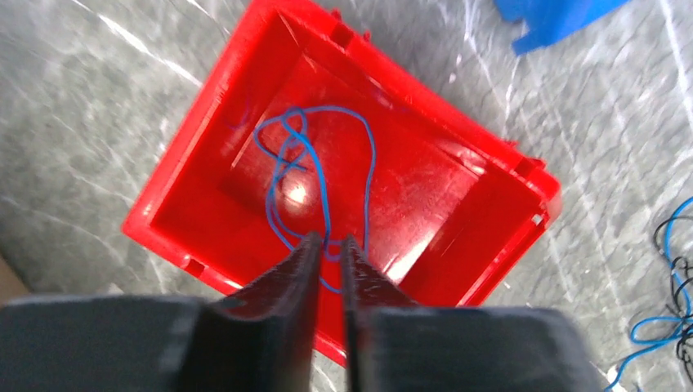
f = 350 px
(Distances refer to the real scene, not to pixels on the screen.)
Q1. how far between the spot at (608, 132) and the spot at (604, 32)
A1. 2 in

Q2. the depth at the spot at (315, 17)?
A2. 5 in

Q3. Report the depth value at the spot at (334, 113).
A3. 8 in

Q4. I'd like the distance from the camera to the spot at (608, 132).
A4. 8 in

